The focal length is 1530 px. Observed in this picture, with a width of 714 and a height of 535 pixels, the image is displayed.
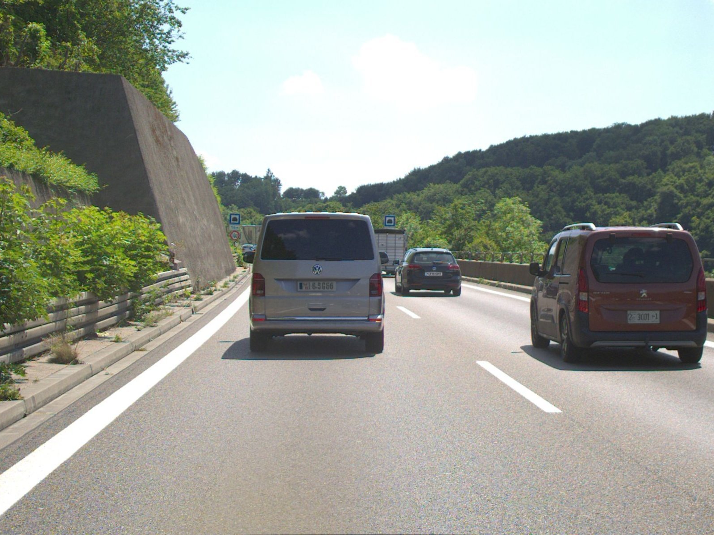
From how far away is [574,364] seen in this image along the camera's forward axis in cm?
1990

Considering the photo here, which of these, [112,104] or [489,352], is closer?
[489,352]

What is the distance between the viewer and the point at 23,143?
3167 centimetres

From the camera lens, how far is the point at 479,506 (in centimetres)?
887

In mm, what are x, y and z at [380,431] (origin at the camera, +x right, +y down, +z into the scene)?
(190, 1333, 12496)

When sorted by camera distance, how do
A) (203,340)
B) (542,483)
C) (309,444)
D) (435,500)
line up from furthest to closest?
(203,340) > (309,444) > (542,483) > (435,500)

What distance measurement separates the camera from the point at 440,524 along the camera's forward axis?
328 inches

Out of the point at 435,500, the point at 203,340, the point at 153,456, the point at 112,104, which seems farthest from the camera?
the point at 112,104

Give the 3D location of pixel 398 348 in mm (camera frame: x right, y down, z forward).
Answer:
(598, 1170, 22242)

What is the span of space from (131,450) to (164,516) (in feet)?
9.28

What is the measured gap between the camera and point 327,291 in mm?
19769

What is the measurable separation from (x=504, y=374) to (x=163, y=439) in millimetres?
7124

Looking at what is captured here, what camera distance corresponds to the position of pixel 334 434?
12333 millimetres

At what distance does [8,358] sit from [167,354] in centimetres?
537

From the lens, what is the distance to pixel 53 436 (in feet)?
39.4

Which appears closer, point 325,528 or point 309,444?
point 325,528

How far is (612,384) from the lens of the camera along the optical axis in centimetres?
1711

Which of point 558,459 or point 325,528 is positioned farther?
point 558,459

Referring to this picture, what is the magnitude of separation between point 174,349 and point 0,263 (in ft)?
22.2

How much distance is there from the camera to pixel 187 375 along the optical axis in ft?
56.4

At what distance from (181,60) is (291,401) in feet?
177

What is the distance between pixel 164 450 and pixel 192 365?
791 cm

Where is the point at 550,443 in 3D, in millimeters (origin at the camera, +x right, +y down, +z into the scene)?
(1506, 1361, 11880)
